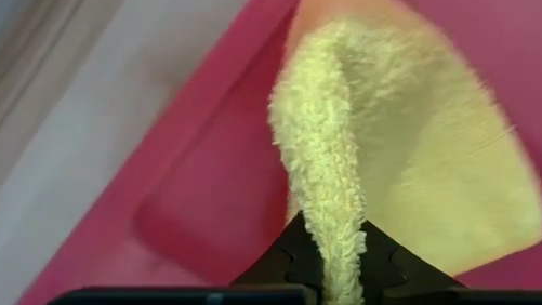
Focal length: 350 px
What is the depth value of the yellow towel seen at (340,252)? No need to be exact. Answer in a sentence.
Answer:
The depth of the yellow towel seen at (340,252) is 7 cm.
How far does pixel (171,145) lie from the point of view of this shot? No need to be exact. Answer in a sentence.
Answer:
Pixel (171,145) appears at a camera distance of 16 cm.
What is the distance between the camera and pixel (516,174)? No need to be exact. Answer in a sentence.
Answer:
In camera coordinates, pixel (516,174) has a depth of 16 cm.
Work out how far pixel (200,138) is from the camera's viewpoint. No need to be exact. Answer in a sentence.
Answer:
Pixel (200,138) appears at a camera distance of 16 cm.
depth of pixel (42,246)
No need to be exact. Answer in a sentence.
Answer:
In camera coordinates, pixel (42,246) has a depth of 17 cm.
